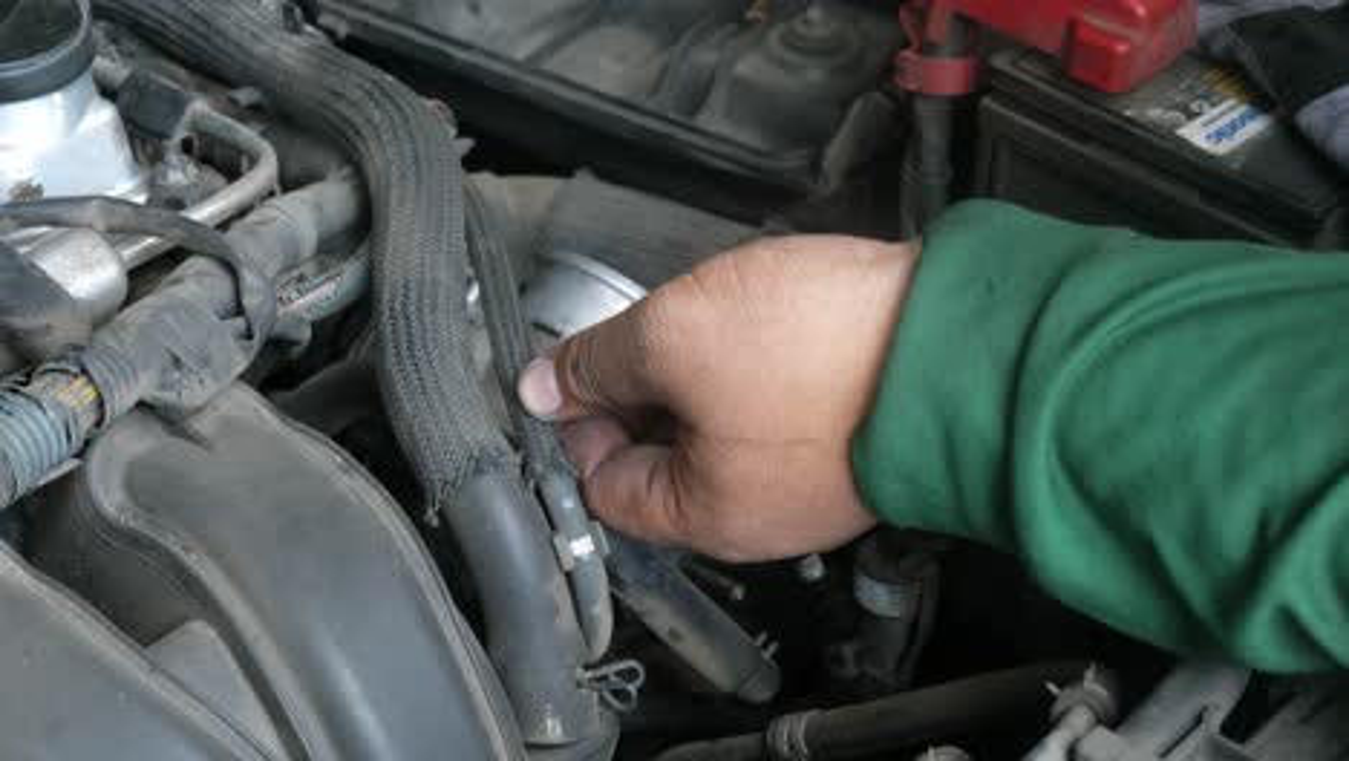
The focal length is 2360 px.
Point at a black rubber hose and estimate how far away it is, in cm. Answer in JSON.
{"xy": [537, 433], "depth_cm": 75.4}
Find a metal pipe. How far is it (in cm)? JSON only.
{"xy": [226, 197], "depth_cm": 77.2}
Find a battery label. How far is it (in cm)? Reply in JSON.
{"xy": [1203, 108], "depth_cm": 87.3}
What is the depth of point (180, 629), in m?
0.65
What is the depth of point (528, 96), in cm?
102.3
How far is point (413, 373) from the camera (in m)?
0.72
